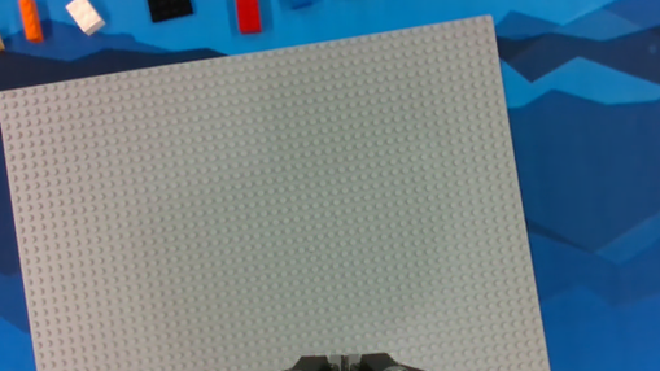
The 3D distance between pixel x=468, y=256 and pixel x=119, y=212 comes to 11in.
As the crow flies, pixel x=646, y=341 to pixel x=349, y=187 is 10in.
From the viewpoint of this photo, pixel x=349, y=187 is 18in away.
A straight line from pixel x=8, y=353 to pixel x=599, y=308 would be 18in long.
Pixel x=119, y=212 has a depth from the camera of 18in.
The camera is separated from pixel x=508, y=270 by 17in.
The depth at pixel x=8, y=353 is 18in.
